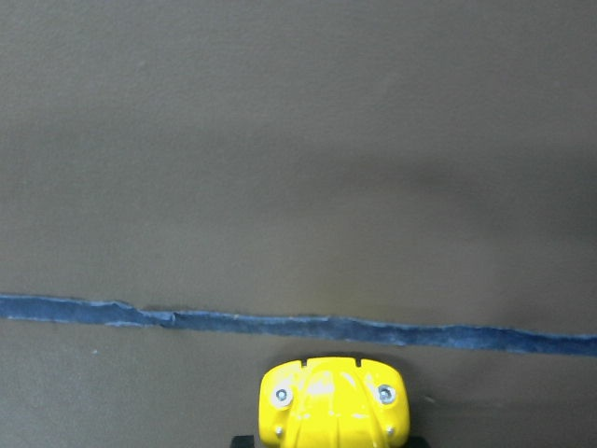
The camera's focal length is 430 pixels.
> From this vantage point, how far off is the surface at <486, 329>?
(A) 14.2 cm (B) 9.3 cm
A
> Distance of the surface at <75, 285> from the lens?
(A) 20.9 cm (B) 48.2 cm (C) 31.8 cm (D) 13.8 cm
D
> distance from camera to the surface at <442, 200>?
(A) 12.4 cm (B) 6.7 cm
A
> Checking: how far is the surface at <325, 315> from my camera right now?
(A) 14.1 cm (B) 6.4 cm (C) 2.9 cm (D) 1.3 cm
A
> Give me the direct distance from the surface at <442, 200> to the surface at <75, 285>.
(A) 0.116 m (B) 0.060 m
A
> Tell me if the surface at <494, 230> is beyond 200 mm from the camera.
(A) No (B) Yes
A
